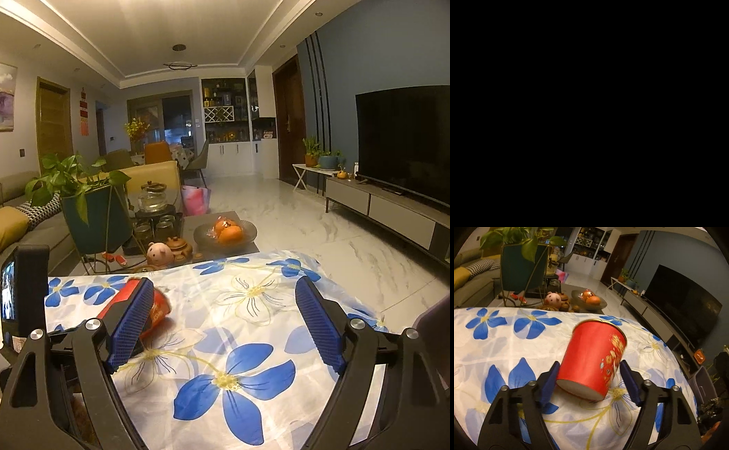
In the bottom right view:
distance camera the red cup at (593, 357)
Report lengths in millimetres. About 94 millimetres.
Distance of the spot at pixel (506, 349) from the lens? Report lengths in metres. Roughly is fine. Approximately 0.11 metres.
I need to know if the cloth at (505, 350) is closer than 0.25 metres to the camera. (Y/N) Y
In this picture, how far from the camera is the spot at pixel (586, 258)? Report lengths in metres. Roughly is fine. 3.59 metres.
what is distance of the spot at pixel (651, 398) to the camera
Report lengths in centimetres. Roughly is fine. I'd estimate 5 centimetres.
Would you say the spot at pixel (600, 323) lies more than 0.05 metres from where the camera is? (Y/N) Y
